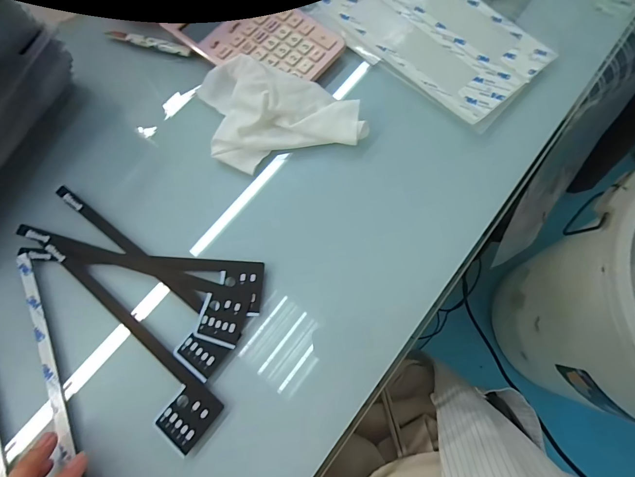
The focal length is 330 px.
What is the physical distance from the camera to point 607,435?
0.576 m

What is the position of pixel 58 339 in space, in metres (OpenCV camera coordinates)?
(-0.215, 0.084, 0.274)

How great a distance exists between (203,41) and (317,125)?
15.6 centimetres

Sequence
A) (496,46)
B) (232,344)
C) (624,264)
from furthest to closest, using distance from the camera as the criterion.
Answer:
(624,264), (496,46), (232,344)

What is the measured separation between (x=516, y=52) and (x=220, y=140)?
31.1 centimetres

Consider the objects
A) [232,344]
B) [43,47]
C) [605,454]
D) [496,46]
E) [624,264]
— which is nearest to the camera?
[232,344]

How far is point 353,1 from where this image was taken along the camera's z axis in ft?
1.209

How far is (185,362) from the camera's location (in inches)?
10.31

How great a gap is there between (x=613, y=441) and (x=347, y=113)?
70.9 cm

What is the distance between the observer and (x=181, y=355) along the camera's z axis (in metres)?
0.264

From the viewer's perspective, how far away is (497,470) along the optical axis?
0.833 feet

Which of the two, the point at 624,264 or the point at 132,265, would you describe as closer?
the point at 132,265

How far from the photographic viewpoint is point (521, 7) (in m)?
0.357

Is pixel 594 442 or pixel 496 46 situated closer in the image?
pixel 496 46

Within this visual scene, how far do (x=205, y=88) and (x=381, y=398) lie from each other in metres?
0.381

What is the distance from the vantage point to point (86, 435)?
0.819 ft

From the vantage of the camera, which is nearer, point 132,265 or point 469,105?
point 132,265

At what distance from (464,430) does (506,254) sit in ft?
1.122

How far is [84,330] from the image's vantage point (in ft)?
0.975

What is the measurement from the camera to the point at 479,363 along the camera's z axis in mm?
721

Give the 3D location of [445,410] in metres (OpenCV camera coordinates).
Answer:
(0.126, 0.170, 0.326)

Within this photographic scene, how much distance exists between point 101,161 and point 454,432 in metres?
0.471

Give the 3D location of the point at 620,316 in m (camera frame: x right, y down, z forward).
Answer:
(0.435, 0.112, 0.474)
